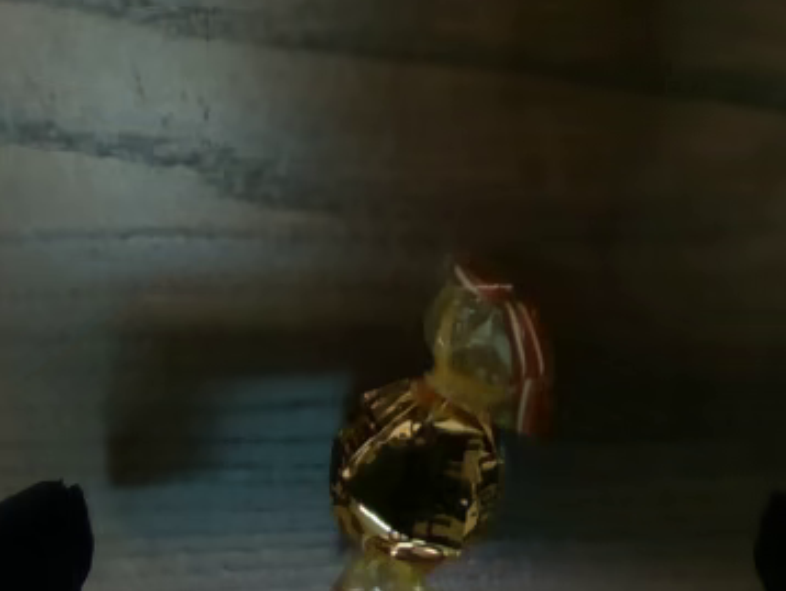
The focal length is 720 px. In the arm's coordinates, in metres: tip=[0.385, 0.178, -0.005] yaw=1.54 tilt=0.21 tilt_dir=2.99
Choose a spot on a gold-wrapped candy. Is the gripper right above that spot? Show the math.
Gold-wrapped candy: pixel (418, 460)
Spot straight below the gripper: (433, 489)
Offset right in the image ≈ -0.002 m
Offset up in the image ≈ 0.007 m
Image right, in the arm's axes = (cos(yaw), sin(yaw)) = (cos(1.54), sin(1.54)) = (0.031, 1.000)
Image up, in the arm's axes = (-sin(yaw), cos(yaw)) = (-1.000, 0.031)
Move = offset right · image right + offset up · image up = -0.002 · (0.031, 1.000) + 0.007 · (-1.000, 0.031) = (-0.007, -0.002) m
Target = tip + move = (0.385, 0.178) + (-0.007, -0.002) = (0.378, 0.176) m
Distance to move = √((-0.007)² + (-0.002)²) = 0.007 m
Lined up (within 0.02 m)? 0.007 < 0.02, so yes
